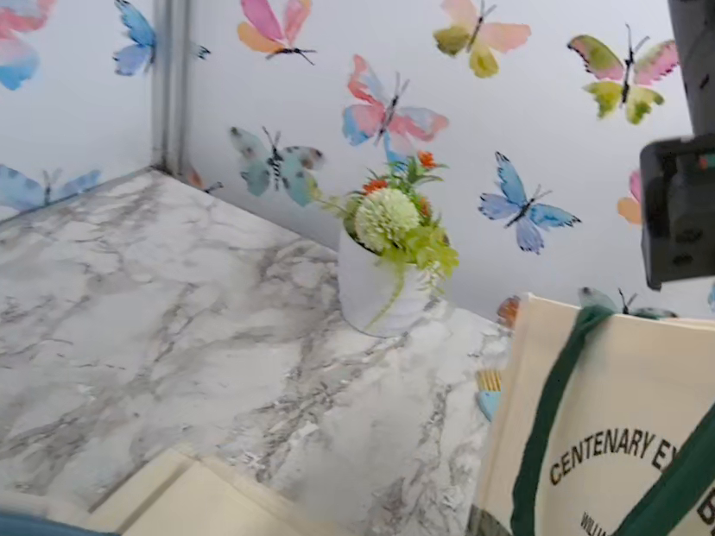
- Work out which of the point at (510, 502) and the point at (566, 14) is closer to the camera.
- Comparing the point at (510, 502) and the point at (566, 14), the smaller distance from the camera belongs to the point at (510, 502).
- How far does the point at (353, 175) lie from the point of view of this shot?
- In this image, the depth of the point at (353, 175) is roughly 868 millimetres.
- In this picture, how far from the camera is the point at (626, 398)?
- From where the picture was taken, the point at (626, 398) is about 220 millimetres away.
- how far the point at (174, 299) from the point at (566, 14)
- Taking depth into account, the point at (174, 299) and the point at (566, 14) are 539 millimetres apart.
